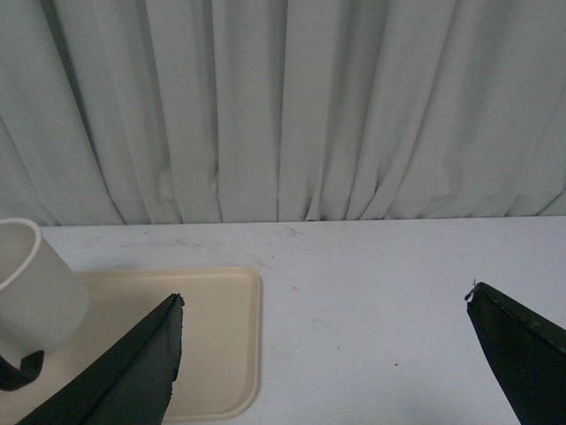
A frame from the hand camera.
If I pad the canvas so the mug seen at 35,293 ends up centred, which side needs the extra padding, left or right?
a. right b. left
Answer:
b.
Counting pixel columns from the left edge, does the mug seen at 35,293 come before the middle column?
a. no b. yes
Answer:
b.
